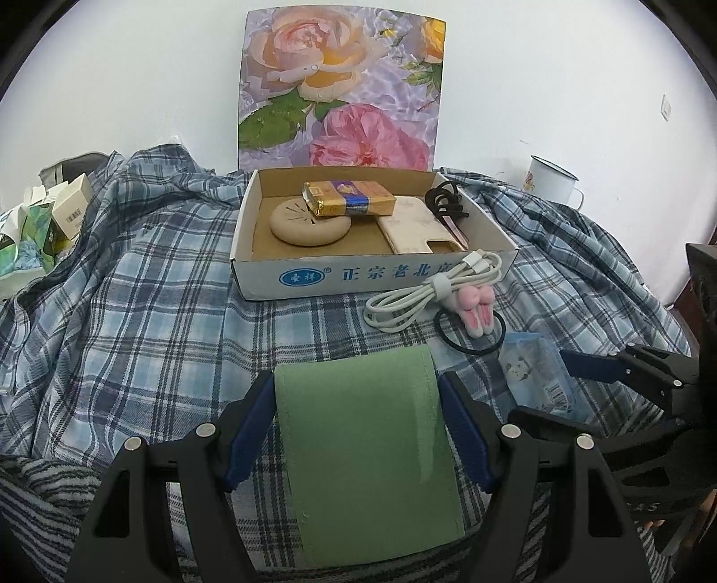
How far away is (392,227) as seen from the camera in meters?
0.264

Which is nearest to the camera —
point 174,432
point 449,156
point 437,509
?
point 437,509

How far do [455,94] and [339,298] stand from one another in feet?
1.391

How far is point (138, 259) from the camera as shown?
0.653ft

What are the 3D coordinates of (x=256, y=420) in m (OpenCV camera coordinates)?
(-0.036, 0.041, 0.085)

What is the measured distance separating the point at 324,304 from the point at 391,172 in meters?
0.216

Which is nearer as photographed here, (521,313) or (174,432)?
(174,432)

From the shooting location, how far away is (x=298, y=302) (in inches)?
7.69

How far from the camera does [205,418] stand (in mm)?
129

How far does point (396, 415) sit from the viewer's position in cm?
10.1

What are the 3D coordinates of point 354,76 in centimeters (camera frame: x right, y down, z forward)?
(-0.5, -31.1, 28.7)

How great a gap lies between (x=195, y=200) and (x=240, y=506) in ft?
1.082

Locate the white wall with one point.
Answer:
(560,90)

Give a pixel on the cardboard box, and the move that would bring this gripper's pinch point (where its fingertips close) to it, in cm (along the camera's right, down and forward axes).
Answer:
(314,278), offset (-3.0, -5.1, 5.7)

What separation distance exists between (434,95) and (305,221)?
28.4 cm

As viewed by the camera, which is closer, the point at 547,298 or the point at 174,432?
the point at 174,432

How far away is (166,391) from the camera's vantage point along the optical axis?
13.5 centimetres

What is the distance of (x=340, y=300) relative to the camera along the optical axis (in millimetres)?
201

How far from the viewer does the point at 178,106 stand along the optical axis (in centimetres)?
28.2
